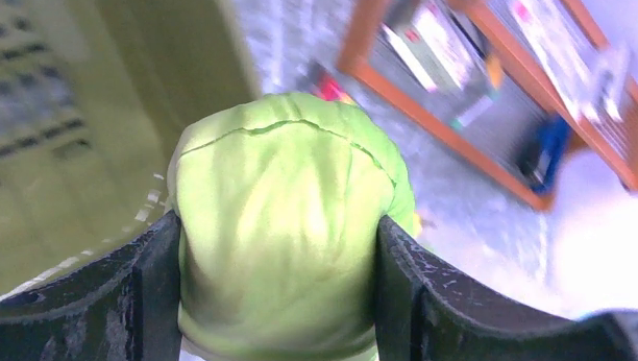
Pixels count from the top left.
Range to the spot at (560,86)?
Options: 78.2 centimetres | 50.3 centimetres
50.3 centimetres
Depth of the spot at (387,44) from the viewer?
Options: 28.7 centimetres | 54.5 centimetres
54.5 centimetres
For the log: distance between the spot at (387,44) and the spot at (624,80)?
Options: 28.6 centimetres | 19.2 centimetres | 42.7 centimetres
28.6 centimetres
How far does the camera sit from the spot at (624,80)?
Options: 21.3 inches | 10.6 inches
21.3 inches
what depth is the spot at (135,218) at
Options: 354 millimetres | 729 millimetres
354 millimetres
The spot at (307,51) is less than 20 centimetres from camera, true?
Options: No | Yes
No
